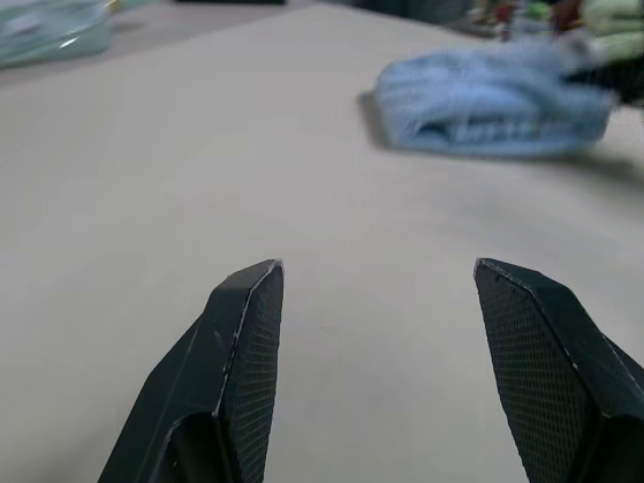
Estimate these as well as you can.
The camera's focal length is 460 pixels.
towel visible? Yes.
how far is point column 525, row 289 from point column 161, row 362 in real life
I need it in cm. 6.0
